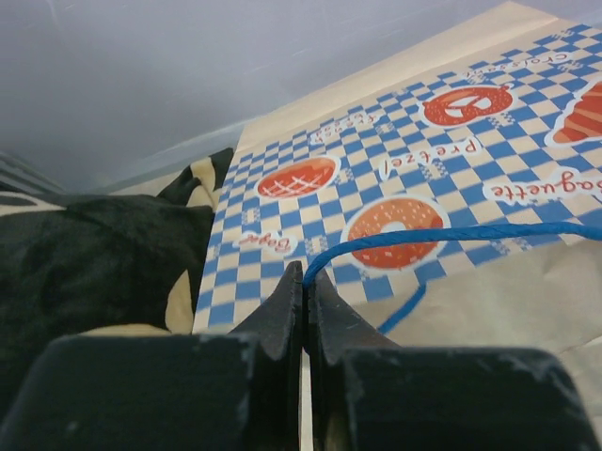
The spot at (17, 356) or the spot at (39, 31), farther from camera? The spot at (39, 31)
How far is the bag at (94, 254) from where the picture was taken? A rough figure will do. Roughly 36 cm
Measure the straight-line distance from the bag at (94, 254) to the spot at (129, 54). A rough figure will do. Roughly 23 cm
If I'm looking through this camera, how far away is the spot at (129, 54)? A rough figure will do. Roughly 41 cm
Camera-to-spot at (87, 257) range? A rough figure will do. Roughly 35 cm
Work out how far the spot at (88, 121) is from the camera's viewpoint. A rough figure will do. Roughly 49 cm
Is it more than 4 cm from the camera to the spot at (353, 318)? Answer yes or no. Yes
Checking: how far is the spot at (39, 31) from the spot at (353, 318)? A rough figure will do. Roughly 45 cm
